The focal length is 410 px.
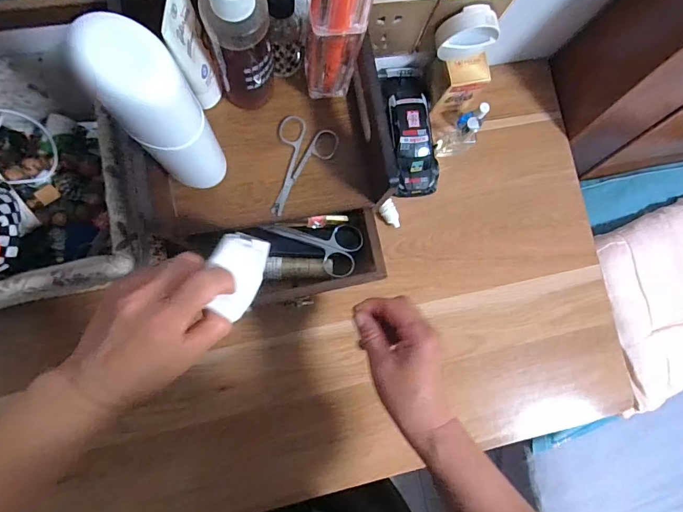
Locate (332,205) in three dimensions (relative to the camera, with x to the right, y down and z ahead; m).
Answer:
(-0.008, -0.044, 0.358)

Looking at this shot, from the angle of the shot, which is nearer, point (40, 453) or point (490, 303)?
point (40, 453)

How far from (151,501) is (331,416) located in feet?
0.717

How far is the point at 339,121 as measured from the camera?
1.170 feet

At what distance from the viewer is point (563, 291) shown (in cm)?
54.2

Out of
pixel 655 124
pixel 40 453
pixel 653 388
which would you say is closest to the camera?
pixel 40 453

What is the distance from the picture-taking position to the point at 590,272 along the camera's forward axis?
0.540 m

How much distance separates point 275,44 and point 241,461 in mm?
435

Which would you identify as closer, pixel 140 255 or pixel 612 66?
pixel 140 255

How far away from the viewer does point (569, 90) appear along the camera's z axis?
0.549m

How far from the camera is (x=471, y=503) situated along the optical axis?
0.940 ft

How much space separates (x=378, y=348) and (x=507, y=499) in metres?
0.140

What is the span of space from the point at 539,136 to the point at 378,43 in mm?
267

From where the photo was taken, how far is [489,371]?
0.517 meters

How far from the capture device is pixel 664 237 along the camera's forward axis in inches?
26.77

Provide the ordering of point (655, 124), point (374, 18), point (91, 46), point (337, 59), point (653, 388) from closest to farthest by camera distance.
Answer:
point (91, 46), point (337, 59), point (374, 18), point (655, 124), point (653, 388)

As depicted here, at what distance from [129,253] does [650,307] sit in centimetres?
75.6

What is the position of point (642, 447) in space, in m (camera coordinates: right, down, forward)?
(0.601, 0.383, 0.813)

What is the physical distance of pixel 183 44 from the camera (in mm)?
268

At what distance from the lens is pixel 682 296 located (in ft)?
2.293

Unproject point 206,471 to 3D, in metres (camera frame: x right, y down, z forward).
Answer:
(-0.152, 0.243, 0.466)

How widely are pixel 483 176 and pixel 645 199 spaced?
39.1cm

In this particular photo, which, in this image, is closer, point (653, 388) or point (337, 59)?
point (337, 59)
